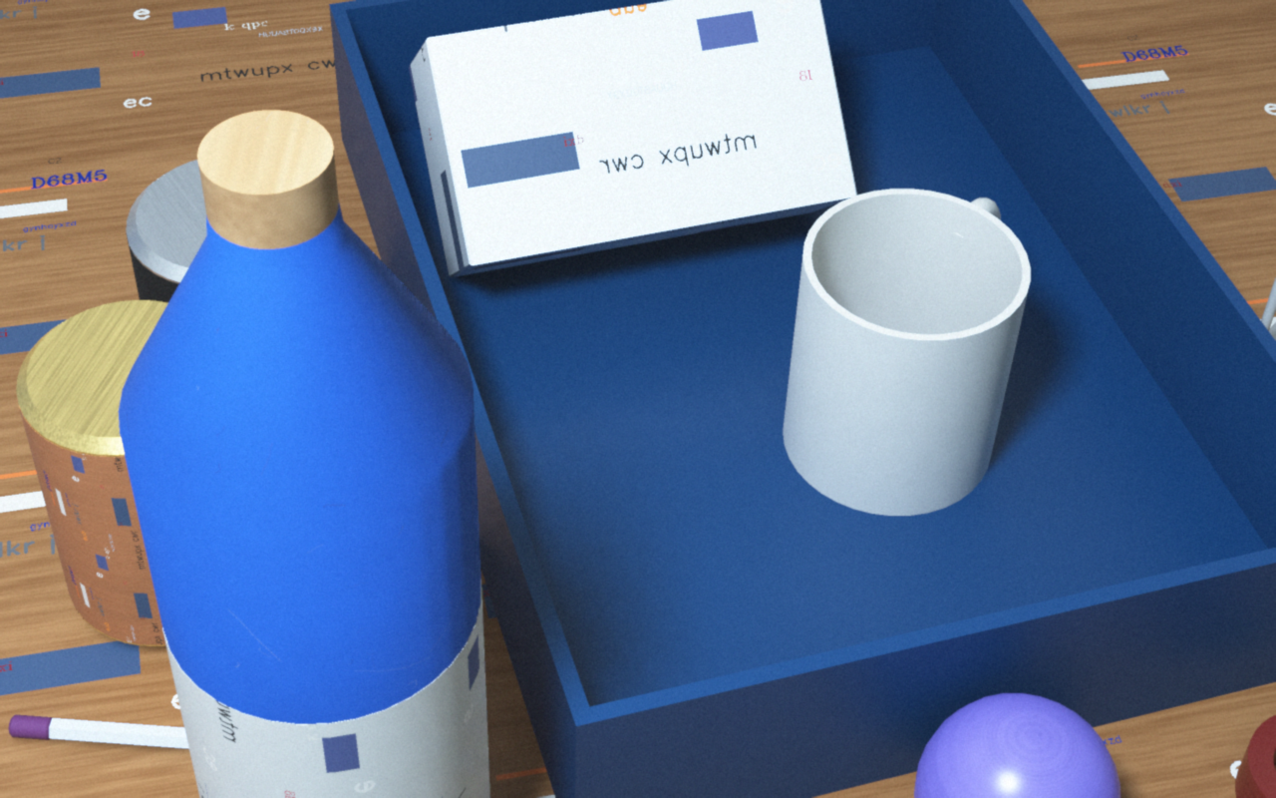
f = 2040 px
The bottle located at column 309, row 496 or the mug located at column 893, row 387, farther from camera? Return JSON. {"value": "mug"}
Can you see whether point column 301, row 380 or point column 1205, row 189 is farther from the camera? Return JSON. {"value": "point column 1205, row 189"}
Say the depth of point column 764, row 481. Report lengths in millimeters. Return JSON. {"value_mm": 807}
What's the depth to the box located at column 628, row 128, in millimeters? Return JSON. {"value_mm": 840}
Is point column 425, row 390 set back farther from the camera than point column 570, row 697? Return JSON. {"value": false}
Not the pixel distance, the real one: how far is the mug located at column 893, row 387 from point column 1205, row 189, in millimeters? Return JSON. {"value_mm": 278}
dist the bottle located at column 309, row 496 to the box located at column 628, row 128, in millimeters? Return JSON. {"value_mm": 391}
